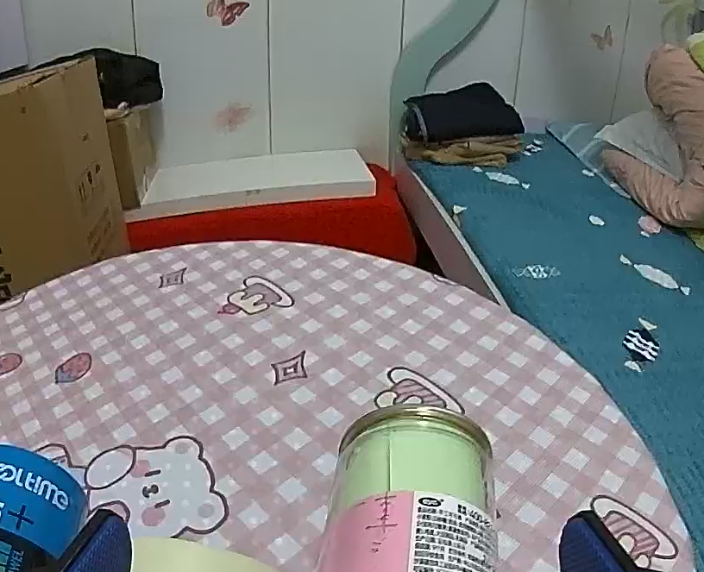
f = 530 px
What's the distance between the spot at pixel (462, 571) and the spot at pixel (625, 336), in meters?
About 0.805 meters
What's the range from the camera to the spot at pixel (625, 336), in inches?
About 32.6 inches
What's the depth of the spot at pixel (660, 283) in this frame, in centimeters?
About 98.3 centimeters
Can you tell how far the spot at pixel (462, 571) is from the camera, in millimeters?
About 149 millimeters
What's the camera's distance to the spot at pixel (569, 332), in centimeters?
About 83.7 centimeters
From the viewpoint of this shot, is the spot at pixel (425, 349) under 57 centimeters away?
Yes
